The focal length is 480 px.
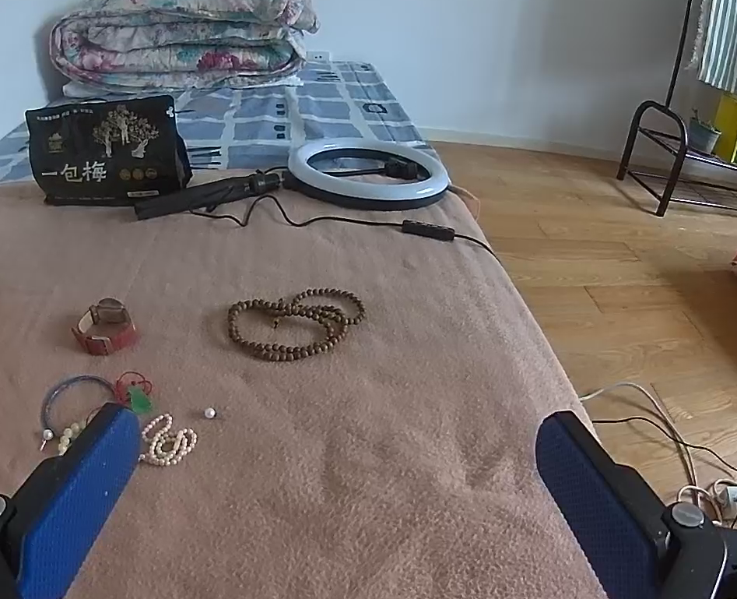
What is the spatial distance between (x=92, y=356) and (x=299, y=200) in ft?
1.205

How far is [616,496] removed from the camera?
0.076 metres

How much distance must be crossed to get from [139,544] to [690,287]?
146.5cm

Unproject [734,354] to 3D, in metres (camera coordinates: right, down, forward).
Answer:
(0.952, 0.158, 0.972)

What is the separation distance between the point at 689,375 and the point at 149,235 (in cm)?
109.9

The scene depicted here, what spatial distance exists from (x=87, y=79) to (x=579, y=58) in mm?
1839

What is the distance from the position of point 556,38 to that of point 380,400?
1846mm

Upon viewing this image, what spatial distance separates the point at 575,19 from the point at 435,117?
29.60 inches

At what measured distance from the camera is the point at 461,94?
1.759m

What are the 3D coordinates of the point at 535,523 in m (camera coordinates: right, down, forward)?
(0.125, 0.166, 0.311)

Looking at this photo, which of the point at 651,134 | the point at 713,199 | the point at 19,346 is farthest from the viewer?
the point at 713,199

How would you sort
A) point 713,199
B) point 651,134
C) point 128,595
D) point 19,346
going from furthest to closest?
point 713,199
point 651,134
point 19,346
point 128,595

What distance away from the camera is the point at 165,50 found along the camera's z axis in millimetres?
1075

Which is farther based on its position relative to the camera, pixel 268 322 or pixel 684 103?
pixel 684 103

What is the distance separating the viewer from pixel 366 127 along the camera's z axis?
0.999m

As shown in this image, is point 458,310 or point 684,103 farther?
point 684,103

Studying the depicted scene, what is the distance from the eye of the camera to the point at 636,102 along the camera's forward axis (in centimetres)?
182.7

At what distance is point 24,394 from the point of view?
33.8 cm

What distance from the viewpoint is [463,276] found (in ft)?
1.808

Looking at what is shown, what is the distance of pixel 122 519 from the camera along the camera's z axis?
27.7 cm

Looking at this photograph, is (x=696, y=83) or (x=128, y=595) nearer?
(x=128, y=595)

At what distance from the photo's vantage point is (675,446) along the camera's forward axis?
75.5 cm

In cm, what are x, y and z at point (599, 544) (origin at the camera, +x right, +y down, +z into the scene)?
(4.7, 4.9, 7.8)
